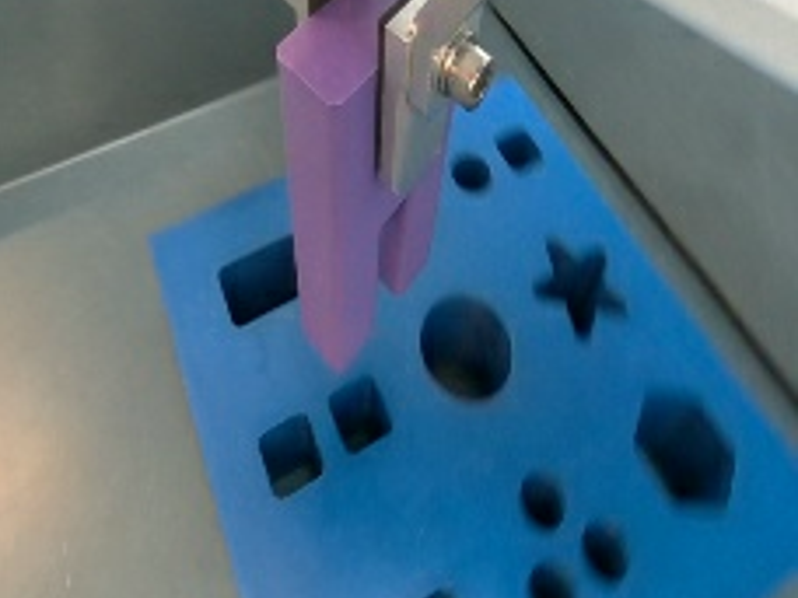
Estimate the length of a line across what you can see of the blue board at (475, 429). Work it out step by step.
Real span ≈ 22.7 cm
Endpoints: (226, 537), (698, 333)
Apparent span = √((698 - 226)² + (537 - 333)²) = 514 px
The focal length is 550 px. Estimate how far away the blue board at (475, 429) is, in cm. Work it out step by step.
Distance from the camera = focal length × real span / apparent span = 550 × 22.7 / 514 = 24.3 cm
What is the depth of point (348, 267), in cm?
16.2
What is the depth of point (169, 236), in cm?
28.1
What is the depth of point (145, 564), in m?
0.255
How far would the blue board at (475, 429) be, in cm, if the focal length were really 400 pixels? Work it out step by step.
Distance from the camera = focal length × real span / apparent span = 400 × 22.7 / 514 = 17.7 cm
